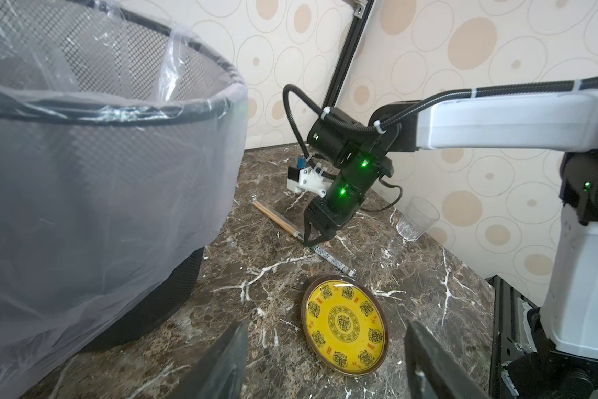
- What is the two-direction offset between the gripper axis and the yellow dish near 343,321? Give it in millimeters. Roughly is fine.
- 29 mm right; 247 mm down
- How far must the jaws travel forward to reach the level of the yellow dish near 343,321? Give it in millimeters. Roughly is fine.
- 193 mm
